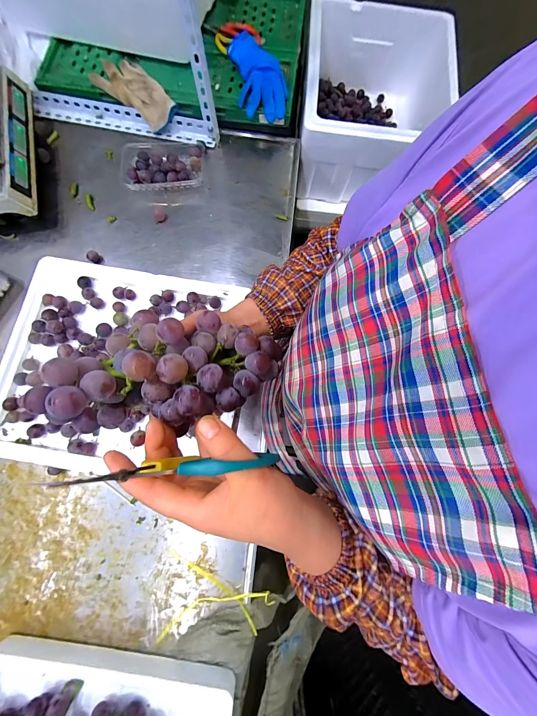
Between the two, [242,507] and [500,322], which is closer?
[500,322]

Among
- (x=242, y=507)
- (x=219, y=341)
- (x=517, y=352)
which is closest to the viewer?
(x=517, y=352)

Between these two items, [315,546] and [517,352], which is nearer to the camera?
[517,352]

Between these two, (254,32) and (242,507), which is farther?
(254,32)

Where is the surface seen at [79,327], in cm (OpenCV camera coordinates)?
(-37.6, -6.1, 52.1)

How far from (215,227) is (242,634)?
76.0cm

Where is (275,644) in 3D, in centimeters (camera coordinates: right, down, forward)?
(1.3, 57.6, 52.6)

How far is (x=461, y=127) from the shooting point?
17.3 cm

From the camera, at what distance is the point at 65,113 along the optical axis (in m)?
0.61

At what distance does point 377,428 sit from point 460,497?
2.35 inches

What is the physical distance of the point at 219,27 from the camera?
1.997 ft

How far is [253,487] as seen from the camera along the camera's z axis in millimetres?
181

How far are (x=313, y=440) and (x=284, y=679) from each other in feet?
2.18

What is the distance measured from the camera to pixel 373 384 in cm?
21.2

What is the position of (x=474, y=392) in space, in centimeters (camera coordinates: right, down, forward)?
(12.3, 2.0, 15.6)

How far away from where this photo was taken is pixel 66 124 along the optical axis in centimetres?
61.4

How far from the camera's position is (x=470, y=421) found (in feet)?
0.51

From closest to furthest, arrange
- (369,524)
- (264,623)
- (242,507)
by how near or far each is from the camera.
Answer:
(242,507) < (369,524) < (264,623)

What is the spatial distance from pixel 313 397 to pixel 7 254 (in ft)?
2.37

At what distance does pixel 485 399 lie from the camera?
0.15 m

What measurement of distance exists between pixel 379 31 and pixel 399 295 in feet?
2.97

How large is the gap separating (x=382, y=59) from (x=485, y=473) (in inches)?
41.20

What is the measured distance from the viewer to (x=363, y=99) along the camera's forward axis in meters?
0.77
